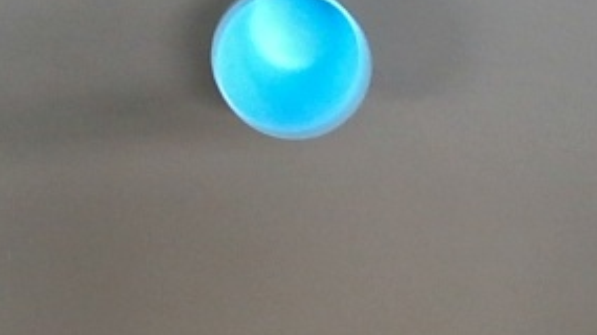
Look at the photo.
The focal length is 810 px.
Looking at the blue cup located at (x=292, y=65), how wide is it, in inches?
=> approx. 3.4 inches
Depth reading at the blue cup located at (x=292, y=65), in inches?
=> approx. 17.8 inches
